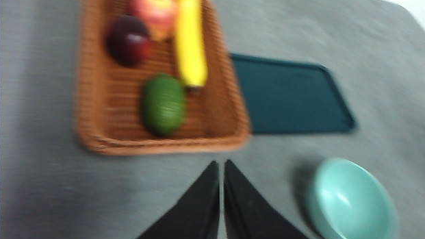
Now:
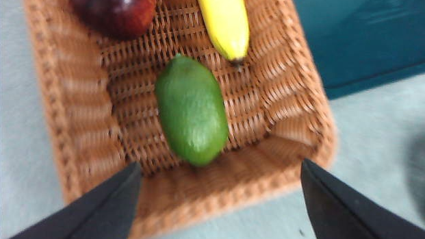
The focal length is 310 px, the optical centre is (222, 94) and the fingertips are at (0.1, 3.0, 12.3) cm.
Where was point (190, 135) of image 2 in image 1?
[160, 111]
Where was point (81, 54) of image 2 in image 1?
[102, 62]
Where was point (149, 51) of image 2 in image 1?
[139, 77]
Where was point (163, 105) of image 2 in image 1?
[147, 94]
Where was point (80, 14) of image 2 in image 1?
[107, 43]
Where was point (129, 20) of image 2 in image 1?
[135, 50]
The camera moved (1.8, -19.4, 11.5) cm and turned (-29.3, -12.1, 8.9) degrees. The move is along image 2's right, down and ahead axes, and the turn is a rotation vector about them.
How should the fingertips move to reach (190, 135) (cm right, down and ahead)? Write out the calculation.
Same point in image 1: (160, 111)
Lens distortion: small
Corrected for the turn = (160, 111) rotated by (29.3, 12.1, -8.9) degrees = (215, -51)
Shift in y = -51 - 135 = -186 px
Pixels from centre = -51 - 94 = -145 px
Depth = (focal length · move down - pixels from centre · move ahead) / shift = (310 · (-19.4) - (-145) · 11.5) / (-186) = (-6014 - (-1667.5)) / (-186) = -4346.5 / (-186) = 23.4 cm
Right of the camera = (x - centre x) · depth / focal length = (190 - 222) · 23.4 / 310 = -2.4 cm
Down from the camera = (y - centre y) · depth / focal length = (135 - 94) · 23.4 / 310 = 3.1 cm
Offset = (right, down, depth) - fingertips = (-2.4, 3.1, 23.4) - (0.1, 3.0, 12.3) = (-2.5, 0.1, 11.1) cm
Between the fingers? no
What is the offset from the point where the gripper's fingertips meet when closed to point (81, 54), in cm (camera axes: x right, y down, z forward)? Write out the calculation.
Same point in image 1: (102, 62)
Lens distortion: small
Corrected for the turn = (102, 62) rotated by (29.3, 12.1, -8.9) degrees = (141, -97)
Shift in y = -97 - 54 = -151 px
Pixels from centre = -97 - 94 = -191 px
Depth = (focal length · move down - pixels from centre · move ahead) / shift = (310 · (-19.4) - (-191) · 11.5) / (-151) = (-6014 - (-2196.5)) / (-151) = -3817.5 / (-151) = 25.3 cm
Right of the camera = (x - centre x) · depth / focal length = (81 - 222) · 25.3 / 310 = -11.5 cm
Down from the camera = (y - centre y) · depth / focal length = (54 - 94) · 25.3 / 310 = -3.3 cm
Offset = (right, down, depth) - fingertips = (-11.5, -3.3, 25.3) - (0.1, 3.0, 12.3) = (-11.6, -6.3, 13.0) cm
Between the fingers? no
